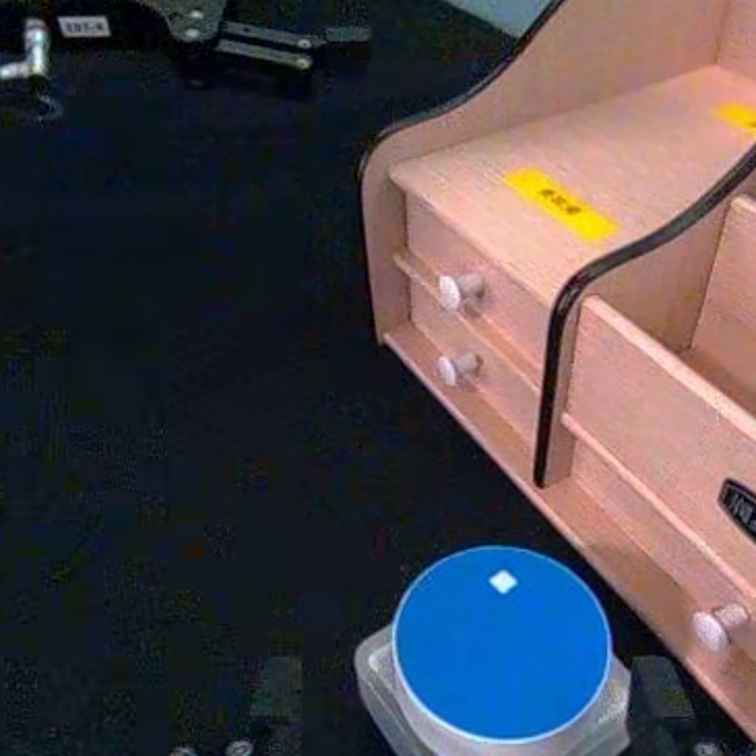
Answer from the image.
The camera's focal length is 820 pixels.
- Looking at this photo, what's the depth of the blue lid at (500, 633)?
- The camera is 200 millimetres from the blue lid at (500, 633).
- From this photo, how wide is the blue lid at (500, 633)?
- Looks like 52 millimetres.
